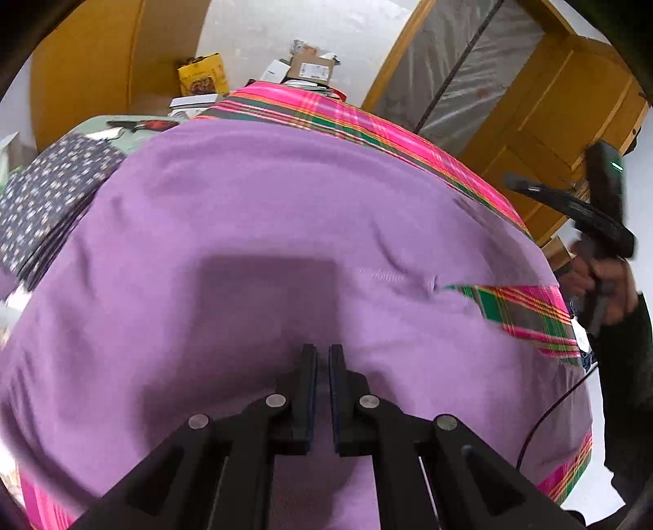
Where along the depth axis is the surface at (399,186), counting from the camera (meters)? 0.259
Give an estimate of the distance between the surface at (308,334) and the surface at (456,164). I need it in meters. 0.586
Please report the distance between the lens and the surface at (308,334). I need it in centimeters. 13.0
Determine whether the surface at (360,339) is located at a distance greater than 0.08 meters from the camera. yes
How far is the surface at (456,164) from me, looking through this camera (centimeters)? 49.4
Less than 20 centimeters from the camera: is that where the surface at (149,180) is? yes
